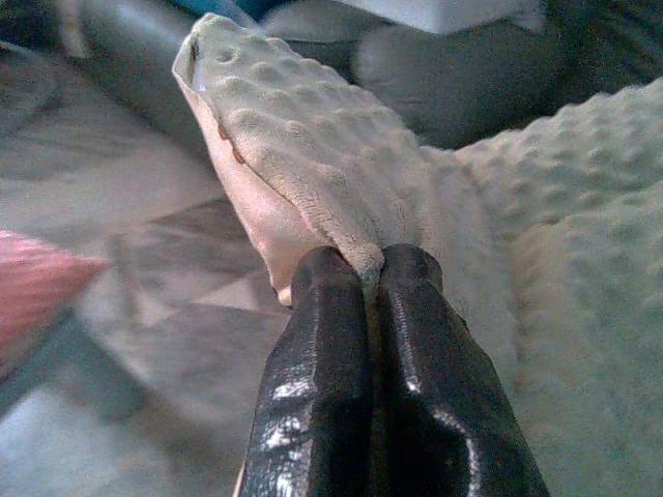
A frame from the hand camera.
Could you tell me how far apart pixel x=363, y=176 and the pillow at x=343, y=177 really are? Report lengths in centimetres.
roughly 1.4cm
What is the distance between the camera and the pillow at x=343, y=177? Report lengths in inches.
It's roughly 4.3in from the lens.
